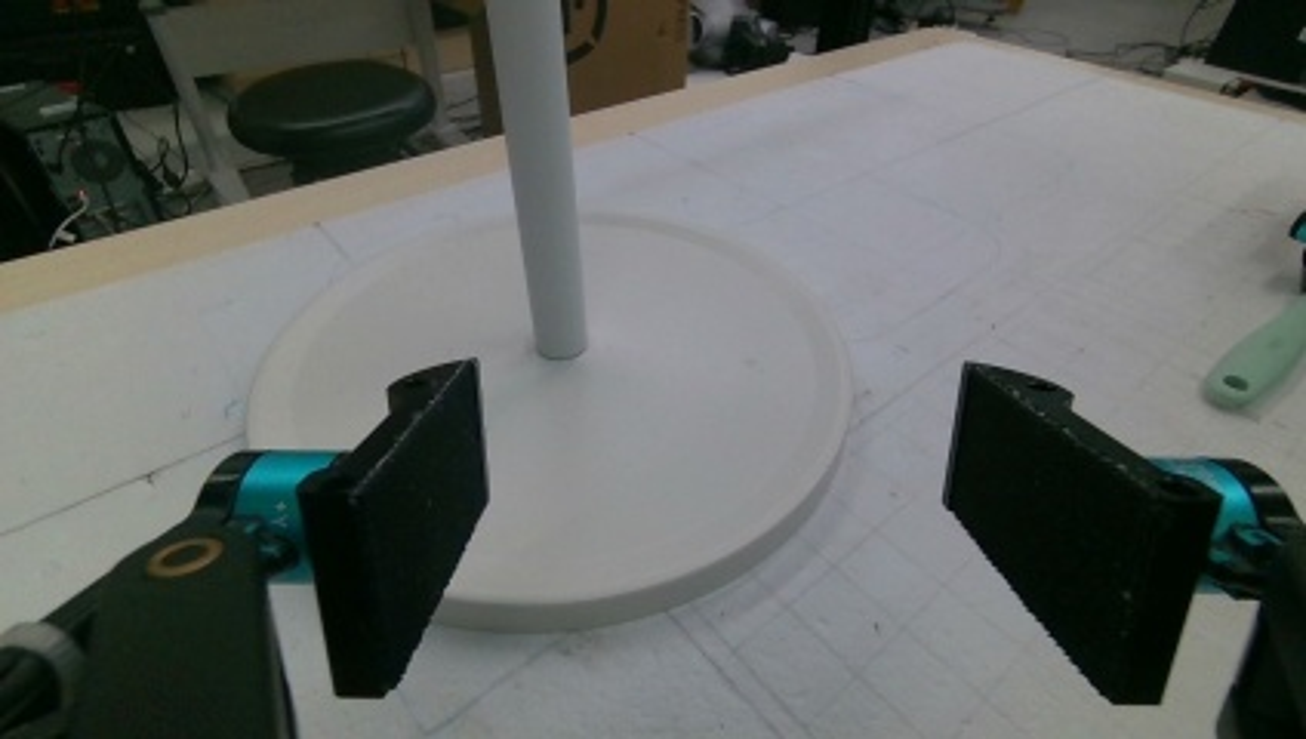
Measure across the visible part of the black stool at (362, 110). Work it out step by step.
Physical span ≈ 30.0 cm
Edges: (239, 141), (434, 92)
Span in pixels = √((434 − 239)² + (141 − 92)²) = 201 px
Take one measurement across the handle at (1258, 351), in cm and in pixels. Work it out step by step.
Physical span ≈ 2.1 cm
Edges: (1247, 336), (1279, 377)
Span in pixels = √((1279 − 1247)² + (377 − 336)²) = 52 px
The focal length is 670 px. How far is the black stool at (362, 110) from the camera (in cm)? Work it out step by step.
Distance from the camera = focal length × physical span / span in pixels = 670 × 30.0 / 201 = 100.0 cm
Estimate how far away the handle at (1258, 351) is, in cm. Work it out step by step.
Distance from the camera = focal length × physical span / span in pixels = 670 × 2.1 / 52 = 27.1 cm
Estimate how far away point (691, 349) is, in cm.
24.7
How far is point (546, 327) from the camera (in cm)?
23.4
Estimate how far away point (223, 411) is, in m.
0.233
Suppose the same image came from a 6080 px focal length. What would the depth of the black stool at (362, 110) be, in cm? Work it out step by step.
Distance from the camera = focal length × physical span / span in pixels = 6080 × 30.0 / 201 = 907.5 cm
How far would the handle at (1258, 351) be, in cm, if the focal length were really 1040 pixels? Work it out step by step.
Distance from the camera = focal length × physical span / span in pixels = 1040 × 2.1 / 52 = 42.0 cm
